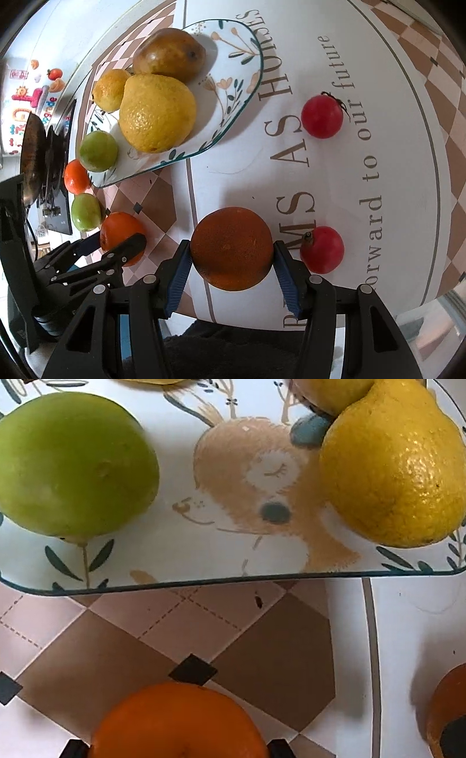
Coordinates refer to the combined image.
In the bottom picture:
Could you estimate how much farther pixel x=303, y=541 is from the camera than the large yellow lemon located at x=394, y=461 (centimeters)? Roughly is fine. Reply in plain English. The additional distance from the camera to pixel x=303, y=541, beyond the large yellow lemon located at x=394, y=461, is 4 centimeters.
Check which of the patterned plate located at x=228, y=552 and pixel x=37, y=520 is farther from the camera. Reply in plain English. In this photo, of the patterned plate located at x=228, y=552 and pixel x=37, y=520, the more distant one is the patterned plate located at x=228, y=552.
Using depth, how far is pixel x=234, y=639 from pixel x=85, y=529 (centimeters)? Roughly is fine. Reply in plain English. From pixel x=234, y=639 to pixel x=85, y=529 it is 7 centimeters.
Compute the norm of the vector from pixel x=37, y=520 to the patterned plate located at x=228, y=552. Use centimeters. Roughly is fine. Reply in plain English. Straight-line distance, pixel x=37, y=520 to the patterned plate located at x=228, y=552: 7 centimeters.
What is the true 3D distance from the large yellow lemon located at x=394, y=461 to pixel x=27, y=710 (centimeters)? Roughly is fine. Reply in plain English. The real-world distance between the large yellow lemon located at x=394, y=461 and pixel x=27, y=710 is approximately 17 centimeters.
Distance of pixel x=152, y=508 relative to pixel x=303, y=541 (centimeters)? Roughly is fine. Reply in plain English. The distance from pixel x=303, y=541 to pixel x=152, y=508 is 6 centimeters.
